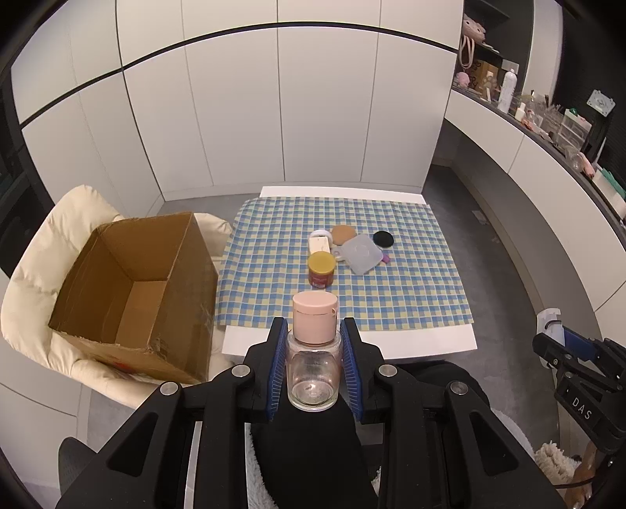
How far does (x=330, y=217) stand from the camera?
660 millimetres

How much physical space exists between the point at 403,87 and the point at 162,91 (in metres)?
1.281

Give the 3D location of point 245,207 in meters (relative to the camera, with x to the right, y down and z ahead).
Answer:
(-0.195, -0.170, 0.676)

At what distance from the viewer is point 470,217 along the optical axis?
4.583 feet

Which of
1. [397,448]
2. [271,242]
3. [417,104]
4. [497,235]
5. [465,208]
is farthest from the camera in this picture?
[465,208]

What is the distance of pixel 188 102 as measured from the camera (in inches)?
37.45

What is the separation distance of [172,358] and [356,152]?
1.325 meters

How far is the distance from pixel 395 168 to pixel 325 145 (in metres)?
0.455

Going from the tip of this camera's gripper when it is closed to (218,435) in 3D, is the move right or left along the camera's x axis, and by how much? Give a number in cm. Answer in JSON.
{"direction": "left", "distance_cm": 2.4}

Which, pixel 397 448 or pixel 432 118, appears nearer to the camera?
pixel 397 448

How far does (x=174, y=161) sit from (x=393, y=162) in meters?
1.363

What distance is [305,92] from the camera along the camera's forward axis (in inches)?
38.48

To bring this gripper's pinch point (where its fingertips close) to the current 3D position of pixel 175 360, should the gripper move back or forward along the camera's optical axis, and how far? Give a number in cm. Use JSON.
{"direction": "forward", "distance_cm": 17.7}

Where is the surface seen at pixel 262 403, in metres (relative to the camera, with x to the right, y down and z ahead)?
(-0.015, 0.043, 0.065)

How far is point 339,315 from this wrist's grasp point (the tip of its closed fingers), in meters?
0.361

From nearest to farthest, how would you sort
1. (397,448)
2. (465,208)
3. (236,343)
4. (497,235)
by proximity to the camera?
(397,448), (236,343), (497,235), (465,208)

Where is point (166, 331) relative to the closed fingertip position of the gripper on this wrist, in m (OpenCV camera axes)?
(-0.211, 0.062, 0.166)

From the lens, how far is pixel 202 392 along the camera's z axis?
6.8cm

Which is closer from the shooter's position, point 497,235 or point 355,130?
point 355,130

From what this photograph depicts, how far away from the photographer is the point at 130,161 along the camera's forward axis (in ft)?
3.320

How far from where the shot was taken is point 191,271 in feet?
1.307

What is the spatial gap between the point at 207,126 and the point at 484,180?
1940 millimetres

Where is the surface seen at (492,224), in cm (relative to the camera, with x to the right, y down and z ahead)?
(131.1, -29.2, 136.7)

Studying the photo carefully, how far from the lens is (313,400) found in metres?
0.106

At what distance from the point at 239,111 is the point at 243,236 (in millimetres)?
872

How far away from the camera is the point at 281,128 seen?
113.9 cm

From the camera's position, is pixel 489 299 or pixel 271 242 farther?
pixel 489 299
